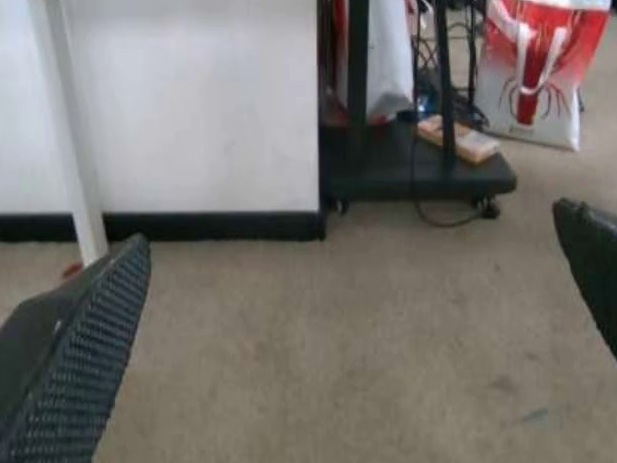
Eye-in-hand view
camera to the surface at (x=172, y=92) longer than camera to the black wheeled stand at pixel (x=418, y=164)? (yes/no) No.
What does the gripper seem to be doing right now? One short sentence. The gripper is open over bare carpet and isn't holding anything, so no specific task is clear.
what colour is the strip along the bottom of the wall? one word Black
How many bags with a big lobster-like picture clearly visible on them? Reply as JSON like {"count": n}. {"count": 1}
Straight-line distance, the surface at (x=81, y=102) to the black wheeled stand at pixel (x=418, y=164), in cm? 67.2
